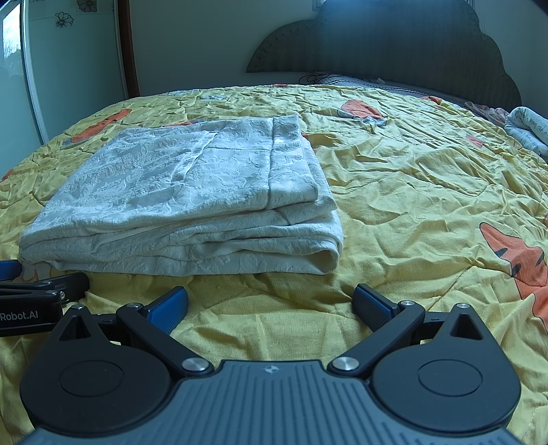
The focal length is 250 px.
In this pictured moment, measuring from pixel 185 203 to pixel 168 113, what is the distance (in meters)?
0.417

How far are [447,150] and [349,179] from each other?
196 millimetres

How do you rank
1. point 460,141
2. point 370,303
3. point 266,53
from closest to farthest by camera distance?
point 370,303, point 460,141, point 266,53

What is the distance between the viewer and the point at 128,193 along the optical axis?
0.186m

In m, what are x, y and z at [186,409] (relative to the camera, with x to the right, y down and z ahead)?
(-0.018, 0.037, 0.041)

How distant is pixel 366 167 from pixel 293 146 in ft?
0.290

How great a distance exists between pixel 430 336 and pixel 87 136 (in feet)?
2.007

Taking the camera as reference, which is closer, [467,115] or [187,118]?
[187,118]

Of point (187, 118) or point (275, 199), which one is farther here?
point (187, 118)

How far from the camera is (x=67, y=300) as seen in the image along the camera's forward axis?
109 millimetres

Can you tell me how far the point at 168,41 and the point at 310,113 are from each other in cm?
132.8

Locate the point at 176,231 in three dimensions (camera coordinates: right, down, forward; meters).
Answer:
(-0.061, 0.001, 0.153)

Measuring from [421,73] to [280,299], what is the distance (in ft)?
5.375

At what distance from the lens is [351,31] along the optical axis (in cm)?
103.2

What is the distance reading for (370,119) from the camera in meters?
0.386

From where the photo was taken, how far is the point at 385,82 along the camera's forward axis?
3.781ft

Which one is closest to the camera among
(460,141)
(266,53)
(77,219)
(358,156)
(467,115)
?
(77,219)

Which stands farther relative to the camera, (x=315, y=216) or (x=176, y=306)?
(x=315, y=216)

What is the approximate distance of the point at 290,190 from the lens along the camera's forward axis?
0.538 feet

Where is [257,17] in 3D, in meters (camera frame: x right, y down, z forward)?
(-0.084, -1.165, 1.037)

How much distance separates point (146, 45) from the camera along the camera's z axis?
3.634 feet

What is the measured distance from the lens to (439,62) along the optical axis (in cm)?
105.0

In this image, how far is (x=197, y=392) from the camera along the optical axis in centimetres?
4.6
